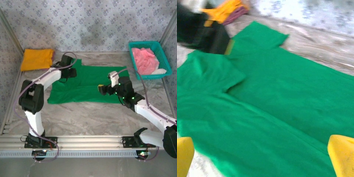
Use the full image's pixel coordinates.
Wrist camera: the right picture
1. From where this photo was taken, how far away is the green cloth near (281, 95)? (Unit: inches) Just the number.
12.8
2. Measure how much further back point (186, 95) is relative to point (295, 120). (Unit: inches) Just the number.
2.1
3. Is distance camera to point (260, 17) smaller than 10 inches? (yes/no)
No.
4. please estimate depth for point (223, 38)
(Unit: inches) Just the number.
10.5
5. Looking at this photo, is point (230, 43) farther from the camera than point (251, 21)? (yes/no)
No.
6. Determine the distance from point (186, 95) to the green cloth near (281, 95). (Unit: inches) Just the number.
9.0
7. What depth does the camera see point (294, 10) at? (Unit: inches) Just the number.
19.8
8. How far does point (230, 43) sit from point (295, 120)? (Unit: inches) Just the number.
8.0
